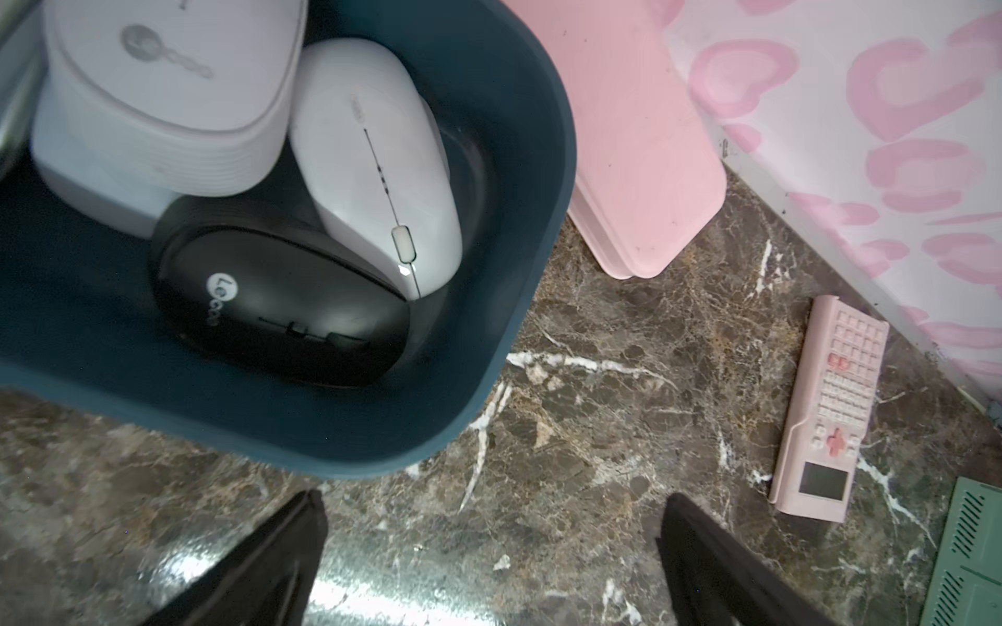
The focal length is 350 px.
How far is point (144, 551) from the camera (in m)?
0.152
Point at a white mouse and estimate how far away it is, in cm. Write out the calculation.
Location: (363, 131)
Endpoints: (310, 193), (440, 142)
Span in pixels = √((440 - 310)² + (193 - 142)²) = 140 px
Actual span ≈ 6.1 cm
Depth = focal length · actual span / span in pixels = 350 · 6.1 / 140 = 15.2 cm
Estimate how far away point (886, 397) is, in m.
0.324
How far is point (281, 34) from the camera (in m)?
0.121
